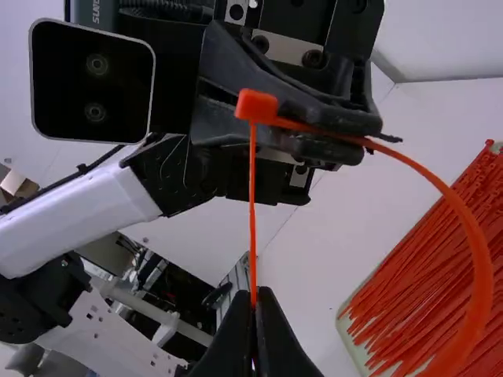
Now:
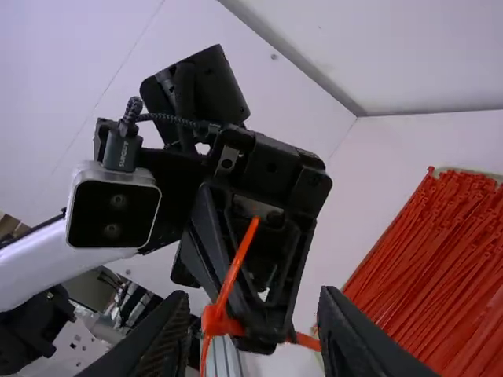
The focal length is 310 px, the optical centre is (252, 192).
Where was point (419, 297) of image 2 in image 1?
[470, 287]
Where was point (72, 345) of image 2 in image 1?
[89, 316]
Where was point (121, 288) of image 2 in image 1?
[138, 253]
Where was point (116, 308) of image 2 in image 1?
[134, 272]
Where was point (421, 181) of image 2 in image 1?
[476, 157]
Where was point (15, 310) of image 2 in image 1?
[29, 277]
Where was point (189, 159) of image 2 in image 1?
moved
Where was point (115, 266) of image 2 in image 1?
[132, 232]
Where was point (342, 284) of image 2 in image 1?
[374, 266]
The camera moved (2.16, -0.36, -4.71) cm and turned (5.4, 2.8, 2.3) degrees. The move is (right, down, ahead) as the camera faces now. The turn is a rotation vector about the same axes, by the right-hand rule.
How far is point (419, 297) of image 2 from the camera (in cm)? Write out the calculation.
In image 1: (470, 287)
Lens distortion: small
With the camera's turn undone = (470, 287) rotated by (-5.4, -2.8, -2.3) degrees = (459, 308)
Parallax in x = 459 - 419 = 40 px
Pixels from centre = 459 - 252 = 207 px
Depth = (focal length * move right - pixels from centre * move ahead) / parallax = (310 * 2.16 - 207 * (-4.71)) / 40 = (669.6 - (-974.97)) / 40 = 1644.57 / 40 = 41.1 cm
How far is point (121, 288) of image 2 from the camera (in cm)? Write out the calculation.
In image 1: (138, 253)
Lens distortion: small
With the camera's turn undone = (138, 253) rotated by (-5.4, -2.8, -2.3) degrees = (121, 291)
Parallax in y = 291 - 288 = 3 px, too small to triangulate
Depth by eye: about 195.9 cm
